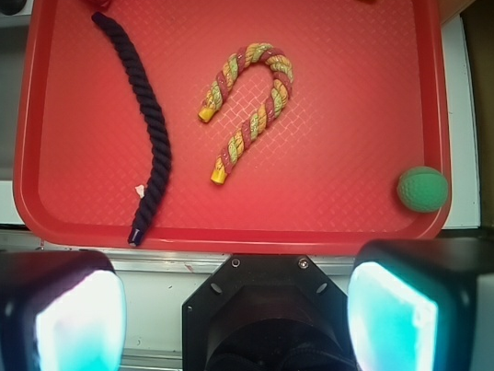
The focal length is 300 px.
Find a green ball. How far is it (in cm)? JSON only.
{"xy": [422, 189], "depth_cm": 26.4}
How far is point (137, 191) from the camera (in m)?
0.288
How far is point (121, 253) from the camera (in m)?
0.288
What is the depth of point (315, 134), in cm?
29.4
